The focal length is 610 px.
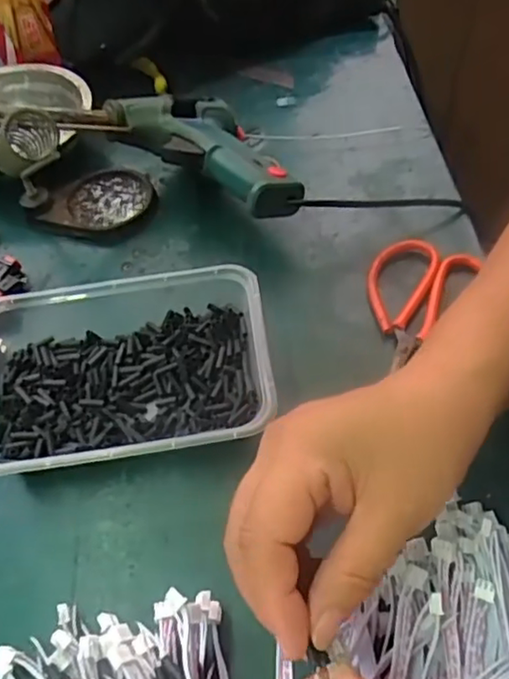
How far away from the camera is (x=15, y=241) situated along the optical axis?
1.456 feet

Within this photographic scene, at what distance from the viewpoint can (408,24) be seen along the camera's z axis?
858 mm

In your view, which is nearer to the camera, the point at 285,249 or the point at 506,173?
the point at 285,249

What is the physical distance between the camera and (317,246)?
1.362ft

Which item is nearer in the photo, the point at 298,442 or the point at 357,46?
the point at 298,442

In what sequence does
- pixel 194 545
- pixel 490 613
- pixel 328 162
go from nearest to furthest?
pixel 490 613
pixel 194 545
pixel 328 162

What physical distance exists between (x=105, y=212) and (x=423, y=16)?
648mm

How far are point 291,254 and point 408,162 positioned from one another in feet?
0.40

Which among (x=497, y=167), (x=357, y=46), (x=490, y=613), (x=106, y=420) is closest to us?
(x=490, y=613)

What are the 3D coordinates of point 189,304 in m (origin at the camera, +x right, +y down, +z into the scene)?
(-0.039, -0.021, 0.369)

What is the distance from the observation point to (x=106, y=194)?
1.491 ft

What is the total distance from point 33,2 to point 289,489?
1.580ft

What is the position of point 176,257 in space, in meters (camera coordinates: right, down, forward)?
(-0.053, -0.056, 0.421)

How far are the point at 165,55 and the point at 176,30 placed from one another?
22mm

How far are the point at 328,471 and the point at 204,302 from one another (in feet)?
0.59

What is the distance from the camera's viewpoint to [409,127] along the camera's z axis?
0.47 metres

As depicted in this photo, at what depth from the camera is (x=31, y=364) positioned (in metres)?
0.36

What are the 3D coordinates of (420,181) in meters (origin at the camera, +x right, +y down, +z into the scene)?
(0.120, -0.115, 0.439)

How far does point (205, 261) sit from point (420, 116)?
212 millimetres

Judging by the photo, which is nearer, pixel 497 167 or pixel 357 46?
pixel 357 46

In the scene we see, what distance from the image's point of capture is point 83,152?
47.2 cm

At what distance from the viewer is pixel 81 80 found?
0.47 metres

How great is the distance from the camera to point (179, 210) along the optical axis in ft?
1.46
